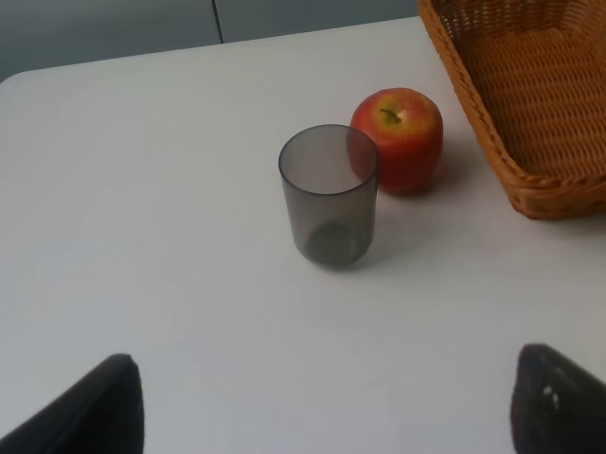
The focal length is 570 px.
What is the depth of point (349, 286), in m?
0.444
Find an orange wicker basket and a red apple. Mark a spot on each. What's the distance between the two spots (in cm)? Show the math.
Orange wicker basket: pixel (530, 105), depth ≈ 54.3 cm
Red apple: pixel (398, 139), depth ≈ 45.1 cm
Difference in the image plane ≈ 14.5 cm
Depth difference = 54.3 − 45.1 = 9.2 cm
Distance = √(difference in the image plane² + depth difference²) = √(14.5² + 9.2²) = 17.2 cm
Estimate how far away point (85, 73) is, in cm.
65.1
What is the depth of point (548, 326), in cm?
41.0
